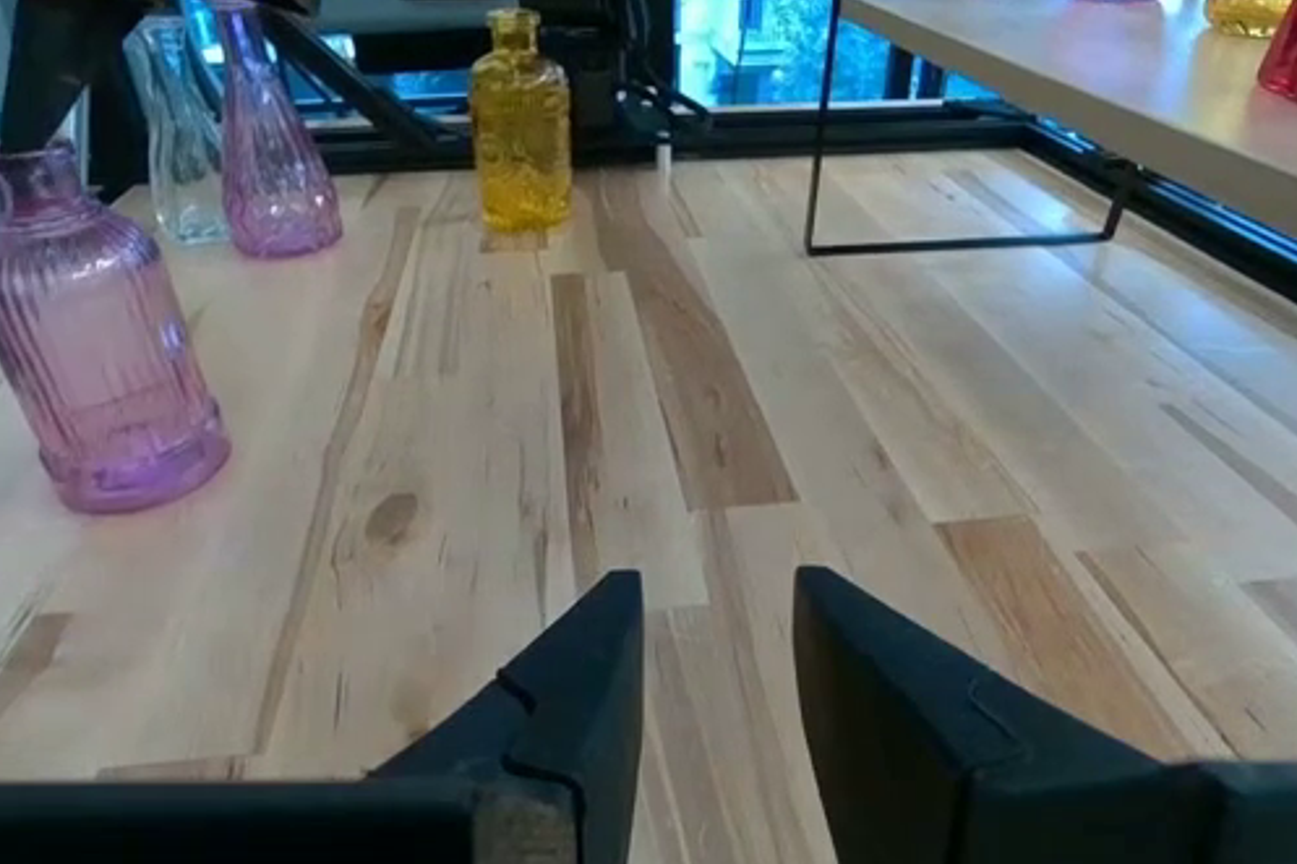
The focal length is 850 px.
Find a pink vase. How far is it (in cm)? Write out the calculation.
Location: (63, 264)
Edge pixels: (11, 155), (163, 499)
Apparent span = sqrt((163 - 11)^2 + (499 - 155)^2) = 376 px
True span ≈ 12.6 cm
Depth = focal length * true span / apparent span = 850 * 12.6 / 376 = 28.5 cm
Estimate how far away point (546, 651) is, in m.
0.080
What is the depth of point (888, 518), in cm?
31.7
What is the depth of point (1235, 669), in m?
0.255
